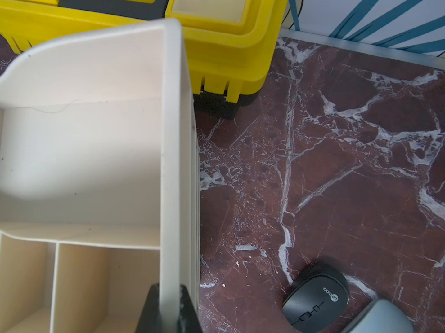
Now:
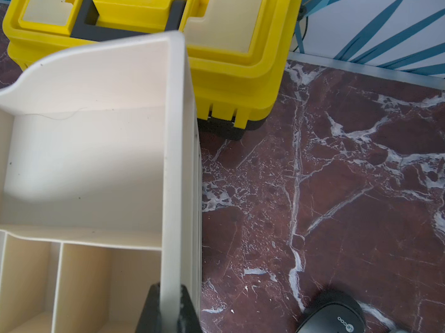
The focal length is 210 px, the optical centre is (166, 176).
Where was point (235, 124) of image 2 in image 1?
[227, 98]
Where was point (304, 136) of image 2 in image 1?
[297, 115]
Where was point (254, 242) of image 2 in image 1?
[245, 220]
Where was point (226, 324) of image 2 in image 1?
[217, 297]
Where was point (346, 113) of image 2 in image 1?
[339, 91]
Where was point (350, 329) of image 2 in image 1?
[335, 298]
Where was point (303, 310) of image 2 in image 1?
[291, 283]
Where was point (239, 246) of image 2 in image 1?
[231, 224]
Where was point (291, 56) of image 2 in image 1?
[286, 33]
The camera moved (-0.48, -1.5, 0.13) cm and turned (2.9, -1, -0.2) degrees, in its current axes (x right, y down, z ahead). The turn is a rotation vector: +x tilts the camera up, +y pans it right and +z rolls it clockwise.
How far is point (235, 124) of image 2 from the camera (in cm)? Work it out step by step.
In image 1: (227, 98)
Lens distortion: small, but non-square pixels can throw off triangulation
Estimated depth ≈ 23.9 cm
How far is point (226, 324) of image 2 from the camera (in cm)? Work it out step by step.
In image 1: (217, 297)
Lens distortion: small, but non-square pixels can throw off triangulation
Estimated depth ≈ 32.9 cm
